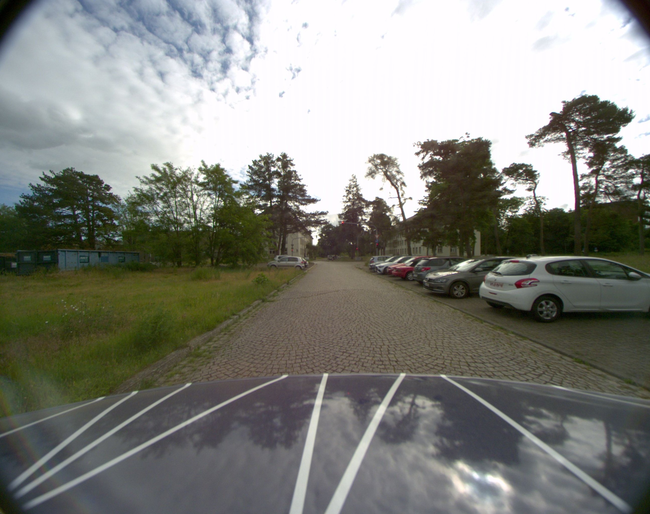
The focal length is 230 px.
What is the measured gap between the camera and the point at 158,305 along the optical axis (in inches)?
303

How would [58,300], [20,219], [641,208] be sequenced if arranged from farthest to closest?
1. [20,219]
2. [641,208]
3. [58,300]

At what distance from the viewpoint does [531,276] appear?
5352 millimetres

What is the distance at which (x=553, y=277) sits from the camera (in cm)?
516

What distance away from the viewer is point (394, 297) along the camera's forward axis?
8.81 m

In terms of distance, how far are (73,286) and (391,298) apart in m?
15.5

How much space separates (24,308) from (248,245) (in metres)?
14.2

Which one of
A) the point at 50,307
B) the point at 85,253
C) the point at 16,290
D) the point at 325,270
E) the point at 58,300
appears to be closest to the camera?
the point at 50,307

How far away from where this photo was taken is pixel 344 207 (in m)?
67.7

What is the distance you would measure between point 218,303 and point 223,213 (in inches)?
612

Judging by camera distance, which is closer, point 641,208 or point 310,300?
point 310,300

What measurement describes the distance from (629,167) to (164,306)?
65.6 metres

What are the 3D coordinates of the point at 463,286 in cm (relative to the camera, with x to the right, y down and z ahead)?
(481, 94, 800)

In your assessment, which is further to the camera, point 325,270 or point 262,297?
point 325,270

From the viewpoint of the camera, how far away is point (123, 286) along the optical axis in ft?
39.0

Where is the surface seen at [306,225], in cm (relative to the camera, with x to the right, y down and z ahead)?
(-348, -606, 4091)

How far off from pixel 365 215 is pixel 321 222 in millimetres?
29650

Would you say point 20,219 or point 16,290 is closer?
point 16,290

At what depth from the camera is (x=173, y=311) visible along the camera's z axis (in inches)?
250

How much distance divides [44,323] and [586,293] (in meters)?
12.5

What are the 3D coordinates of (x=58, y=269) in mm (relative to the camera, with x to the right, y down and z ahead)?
(-15716, 557, 13384)

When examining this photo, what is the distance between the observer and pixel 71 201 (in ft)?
135

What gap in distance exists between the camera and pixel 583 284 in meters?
5.10
